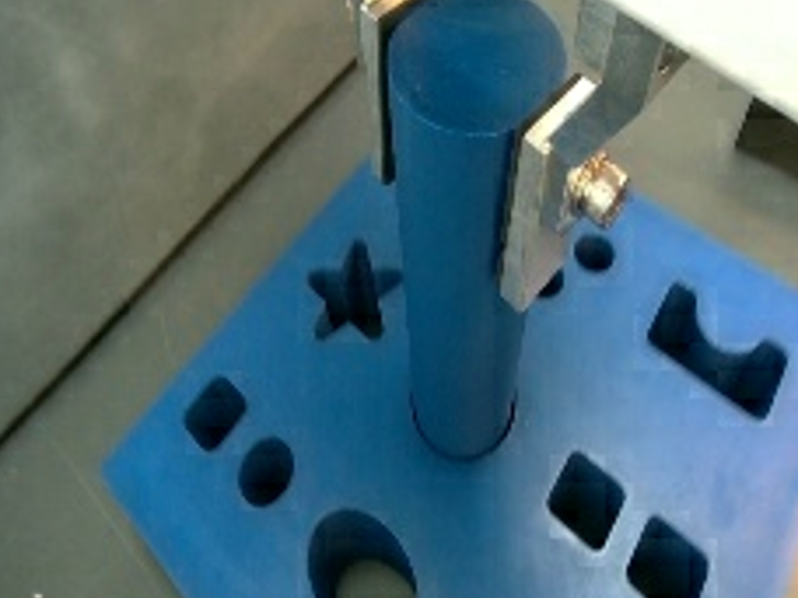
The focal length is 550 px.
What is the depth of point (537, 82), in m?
0.122
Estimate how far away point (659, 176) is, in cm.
34.1
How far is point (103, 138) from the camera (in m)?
0.311
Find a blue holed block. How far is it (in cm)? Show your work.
Position in the image: (621, 564)
Edges: (176, 384), (784, 576)
Size in the image = √((784 - 176)² + (576 - 384)²) = 638 px
Physical size ≈ 24.5 cm
Depth = focal length · physical size / size in the image = 550 · 24.5 / 638 = 21.1 cm
